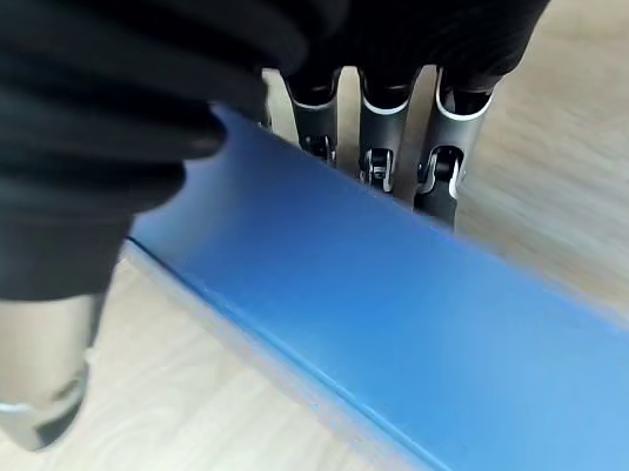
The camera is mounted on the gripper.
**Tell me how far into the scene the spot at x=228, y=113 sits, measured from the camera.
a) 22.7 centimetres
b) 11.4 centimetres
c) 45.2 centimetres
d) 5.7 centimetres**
b

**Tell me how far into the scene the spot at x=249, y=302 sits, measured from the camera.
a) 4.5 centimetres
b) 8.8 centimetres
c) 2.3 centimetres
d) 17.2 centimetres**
b

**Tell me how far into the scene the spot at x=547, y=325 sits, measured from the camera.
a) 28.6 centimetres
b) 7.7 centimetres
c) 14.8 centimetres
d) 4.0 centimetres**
b

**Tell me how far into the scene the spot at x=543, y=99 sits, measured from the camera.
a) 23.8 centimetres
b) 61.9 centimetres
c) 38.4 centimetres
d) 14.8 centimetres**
d

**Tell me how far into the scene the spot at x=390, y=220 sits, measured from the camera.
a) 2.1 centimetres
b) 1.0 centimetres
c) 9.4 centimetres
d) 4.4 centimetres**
c

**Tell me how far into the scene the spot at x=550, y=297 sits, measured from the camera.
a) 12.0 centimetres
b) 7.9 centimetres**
b

